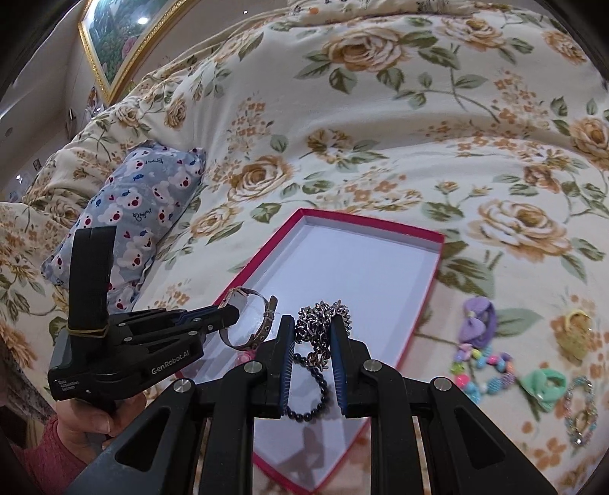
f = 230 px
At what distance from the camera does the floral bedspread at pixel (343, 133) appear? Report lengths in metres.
It's roughly 0.414 m from the lens.
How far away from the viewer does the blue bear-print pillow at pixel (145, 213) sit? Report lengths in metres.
0.469 m from the camera.
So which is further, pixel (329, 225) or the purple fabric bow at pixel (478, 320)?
Looks like pixel (329, 225).
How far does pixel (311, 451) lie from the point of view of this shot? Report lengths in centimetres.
About 14.3 cm.
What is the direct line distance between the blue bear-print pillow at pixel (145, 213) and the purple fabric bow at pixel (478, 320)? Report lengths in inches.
That's roughly 25.7 in.
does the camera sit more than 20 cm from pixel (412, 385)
No.
